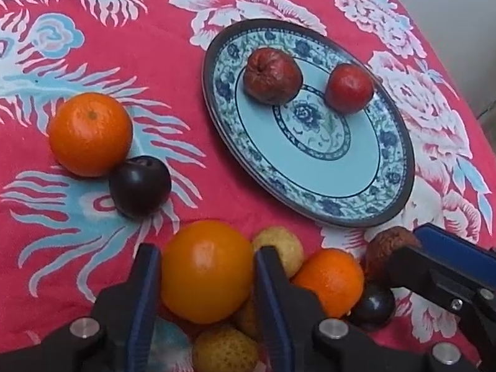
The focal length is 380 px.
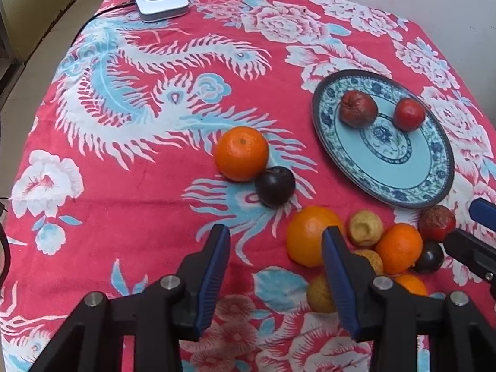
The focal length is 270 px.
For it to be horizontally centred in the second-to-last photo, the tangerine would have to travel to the right.
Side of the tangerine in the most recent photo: right.
